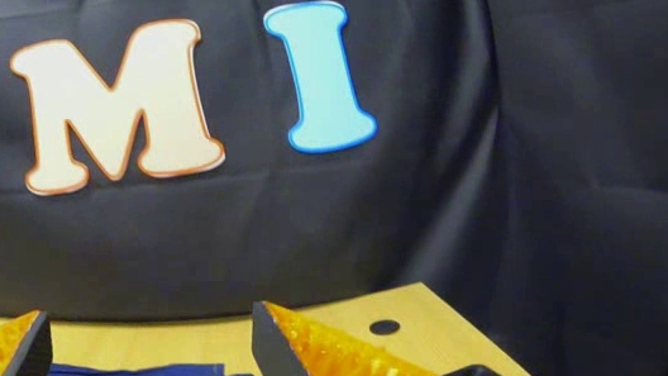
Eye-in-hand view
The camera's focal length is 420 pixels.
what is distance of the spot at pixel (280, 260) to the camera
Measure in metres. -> Around 0.74 metres
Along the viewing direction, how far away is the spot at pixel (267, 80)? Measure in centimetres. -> Around 68 centimetres
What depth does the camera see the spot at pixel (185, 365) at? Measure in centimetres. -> Around 56 centimetres
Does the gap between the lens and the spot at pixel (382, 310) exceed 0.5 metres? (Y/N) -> Y
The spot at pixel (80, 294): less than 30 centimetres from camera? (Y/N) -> N
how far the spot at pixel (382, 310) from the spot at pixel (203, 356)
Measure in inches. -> Around 13 inches
